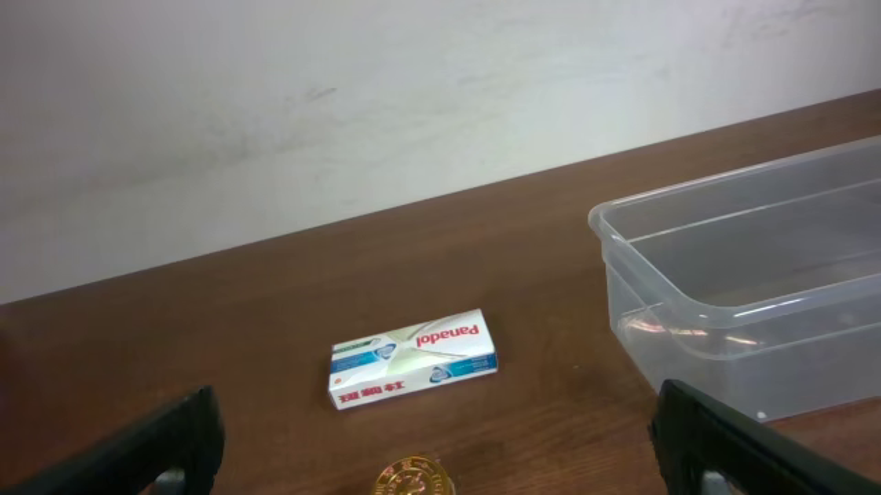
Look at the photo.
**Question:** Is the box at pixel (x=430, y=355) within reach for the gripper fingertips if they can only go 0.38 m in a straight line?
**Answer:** yep

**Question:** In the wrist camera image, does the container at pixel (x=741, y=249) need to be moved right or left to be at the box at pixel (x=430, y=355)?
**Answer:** left

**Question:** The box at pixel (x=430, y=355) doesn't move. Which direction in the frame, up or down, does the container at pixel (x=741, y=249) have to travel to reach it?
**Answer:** down

